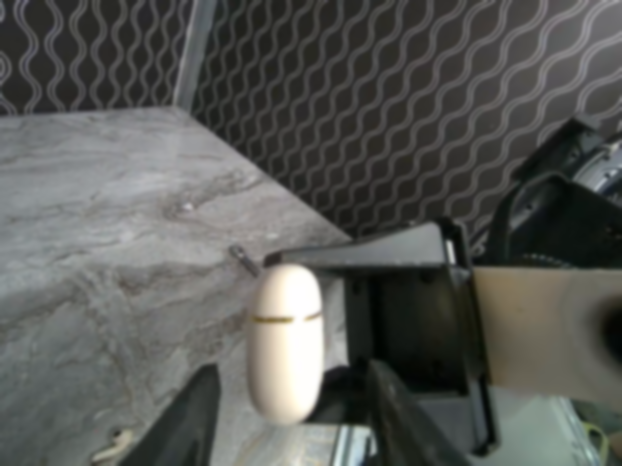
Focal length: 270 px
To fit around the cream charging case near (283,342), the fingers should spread 2.6 cm.
